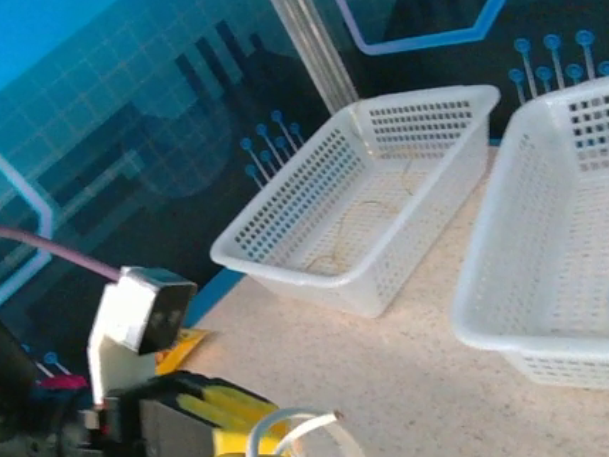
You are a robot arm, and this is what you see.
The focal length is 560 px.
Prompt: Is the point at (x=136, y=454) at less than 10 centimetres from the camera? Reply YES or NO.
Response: NO

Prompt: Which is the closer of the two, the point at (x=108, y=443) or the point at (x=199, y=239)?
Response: The point at (x=108, y=443)

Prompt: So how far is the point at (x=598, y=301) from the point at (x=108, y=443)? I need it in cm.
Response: 45.0 centimetres

